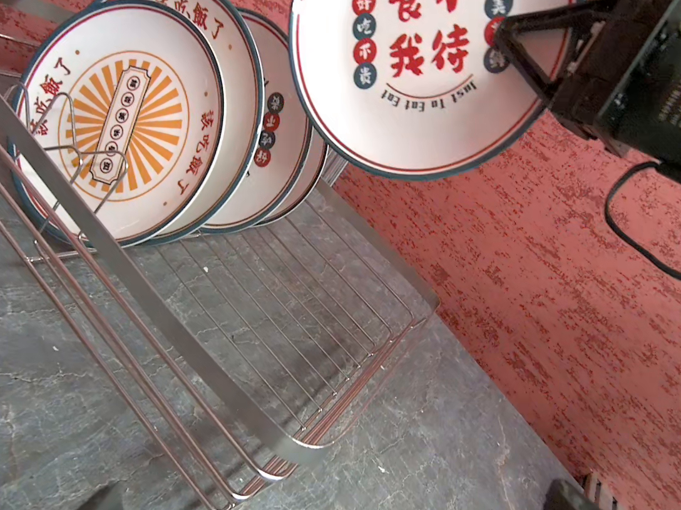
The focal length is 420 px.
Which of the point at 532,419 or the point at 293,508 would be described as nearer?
the point at 293,508

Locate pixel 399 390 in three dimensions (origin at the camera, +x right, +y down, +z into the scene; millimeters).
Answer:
(68, 149, 493)

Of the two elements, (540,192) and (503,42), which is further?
(540,192)

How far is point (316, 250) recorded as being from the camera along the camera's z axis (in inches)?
24.40

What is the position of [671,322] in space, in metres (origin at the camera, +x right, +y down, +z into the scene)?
(0.494, 0.094, 0.635)

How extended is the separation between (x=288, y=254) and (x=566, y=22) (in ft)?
1.268

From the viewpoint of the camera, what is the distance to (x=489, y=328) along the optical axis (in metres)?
0.780

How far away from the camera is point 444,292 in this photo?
2.722 ft

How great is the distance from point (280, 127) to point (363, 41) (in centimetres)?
11.4

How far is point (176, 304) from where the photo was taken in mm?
366

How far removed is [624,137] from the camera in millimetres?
234

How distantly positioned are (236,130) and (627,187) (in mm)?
635

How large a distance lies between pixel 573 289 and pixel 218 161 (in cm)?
63.2

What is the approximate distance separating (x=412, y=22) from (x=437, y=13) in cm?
1.8

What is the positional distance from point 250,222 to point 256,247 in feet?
0.408

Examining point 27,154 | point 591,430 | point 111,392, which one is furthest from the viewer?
point 591,430

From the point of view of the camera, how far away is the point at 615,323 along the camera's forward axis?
674 mm

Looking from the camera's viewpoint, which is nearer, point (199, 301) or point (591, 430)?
point (199, 301)

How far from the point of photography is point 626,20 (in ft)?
0.700

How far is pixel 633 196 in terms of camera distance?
2.178 feet

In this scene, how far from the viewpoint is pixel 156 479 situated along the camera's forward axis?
25.0 cm

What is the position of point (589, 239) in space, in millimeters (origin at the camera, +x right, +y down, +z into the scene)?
(406, -24, 697)

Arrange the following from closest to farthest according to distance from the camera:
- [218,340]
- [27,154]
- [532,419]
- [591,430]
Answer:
1. [27,154]
2. [218,340]
3. [591,430]
4. [532,419]
